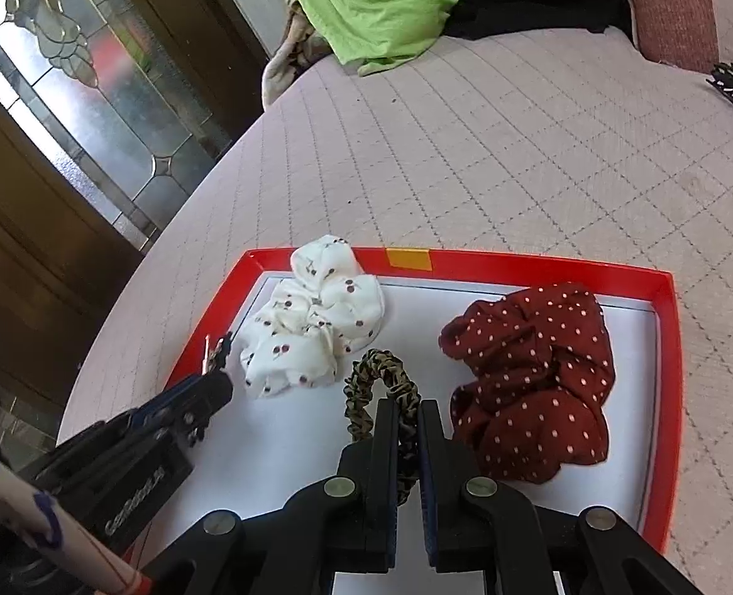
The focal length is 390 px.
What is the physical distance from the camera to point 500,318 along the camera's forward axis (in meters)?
0.154

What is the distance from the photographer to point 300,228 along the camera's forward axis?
315mm

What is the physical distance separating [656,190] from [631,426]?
6.43 inches

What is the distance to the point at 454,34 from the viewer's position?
41.7cm

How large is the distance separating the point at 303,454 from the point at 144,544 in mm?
147

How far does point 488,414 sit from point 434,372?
0.051 m

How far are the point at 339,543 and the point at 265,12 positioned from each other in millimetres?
1114

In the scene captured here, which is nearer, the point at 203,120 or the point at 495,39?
the point at 495,39

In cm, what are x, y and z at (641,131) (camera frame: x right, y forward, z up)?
(21.5, 22.9, 13.7)

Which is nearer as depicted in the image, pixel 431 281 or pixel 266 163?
pixel 431 281

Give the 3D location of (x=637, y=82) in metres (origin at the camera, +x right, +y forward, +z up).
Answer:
(0.260, 0.268, 0.218)

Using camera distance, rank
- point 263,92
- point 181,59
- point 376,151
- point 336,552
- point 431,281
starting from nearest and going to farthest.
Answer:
1. point 336,552
2. point 431,281
3. point 376,151
4. point 263,92
5. point 181,59

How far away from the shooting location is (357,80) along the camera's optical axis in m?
0.453

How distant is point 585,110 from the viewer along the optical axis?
265 millimetres

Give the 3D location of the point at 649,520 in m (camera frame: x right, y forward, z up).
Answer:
(0.103, 0.096, -0.083)

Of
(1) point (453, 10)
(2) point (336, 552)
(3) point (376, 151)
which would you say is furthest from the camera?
(1) point (453, 10)

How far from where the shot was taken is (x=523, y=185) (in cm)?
24.1

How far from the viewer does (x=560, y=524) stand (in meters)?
0.060

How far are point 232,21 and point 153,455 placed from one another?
1026 millimetres

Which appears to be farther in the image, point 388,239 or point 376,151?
point 376,151

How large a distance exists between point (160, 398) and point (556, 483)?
18.8 centimetres

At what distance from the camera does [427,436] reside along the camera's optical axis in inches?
3.76

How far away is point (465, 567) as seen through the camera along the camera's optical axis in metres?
0.059
